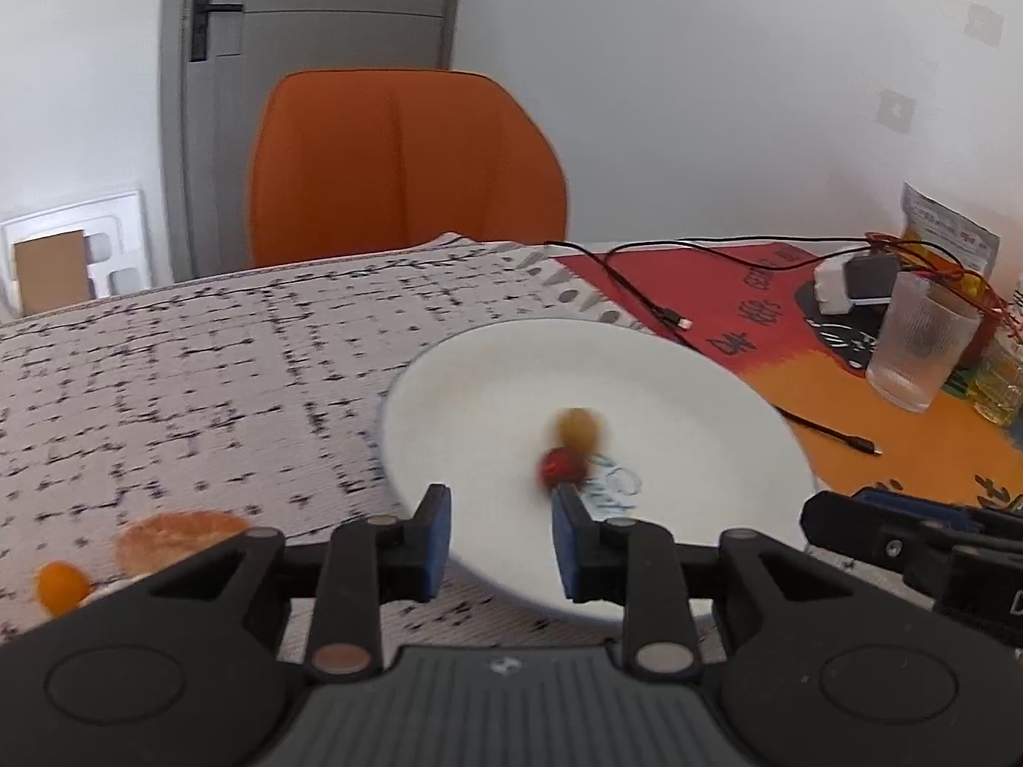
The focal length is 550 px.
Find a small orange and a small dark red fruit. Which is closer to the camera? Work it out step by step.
Small orange: at (63, 585), depth ≈ 14.8 cm
Small dark red fruit: at (561, 466), depth ≈ 25.5 cm
Comparison: 14.8 < 25.5
Answer: small orange
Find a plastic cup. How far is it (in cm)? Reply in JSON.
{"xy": [931, 325], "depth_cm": 34.2}
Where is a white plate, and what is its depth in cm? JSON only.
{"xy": [701, 459], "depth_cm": 27.9}
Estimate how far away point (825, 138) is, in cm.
67.3
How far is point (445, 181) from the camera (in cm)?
76.3
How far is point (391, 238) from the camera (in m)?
0.735
